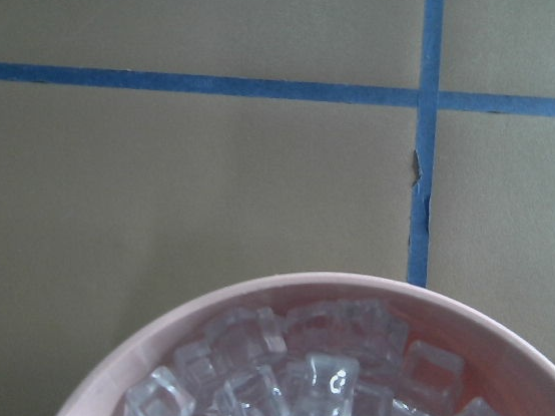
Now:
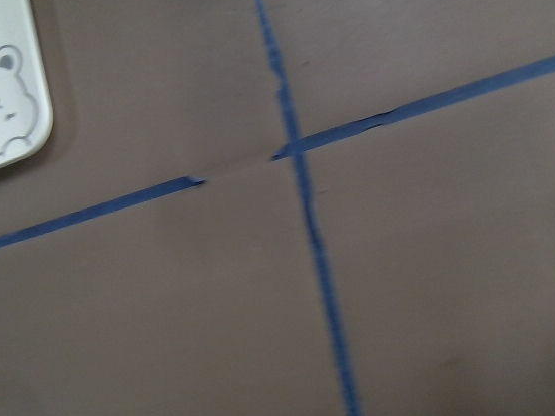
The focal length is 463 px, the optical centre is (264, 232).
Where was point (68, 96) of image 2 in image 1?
out of view
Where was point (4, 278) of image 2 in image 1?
out of view
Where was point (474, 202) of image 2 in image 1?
[13, 199]
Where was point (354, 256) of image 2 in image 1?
out of view
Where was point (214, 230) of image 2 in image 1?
out of view
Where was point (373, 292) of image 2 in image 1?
out of view
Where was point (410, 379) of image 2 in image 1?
out of view
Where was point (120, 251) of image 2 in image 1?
out of view
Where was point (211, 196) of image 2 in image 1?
out of view
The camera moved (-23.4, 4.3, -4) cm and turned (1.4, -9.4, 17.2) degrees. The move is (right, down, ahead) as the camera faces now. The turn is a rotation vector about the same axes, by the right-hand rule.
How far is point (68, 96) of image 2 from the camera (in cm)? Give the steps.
In image 1: out of view, so can't triangulate
Depth by eye ≈ 38.9 cm
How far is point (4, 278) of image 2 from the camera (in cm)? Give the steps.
In image 1: out of view, so can't triangulate
Depth by eye ≈ 39.3 cm
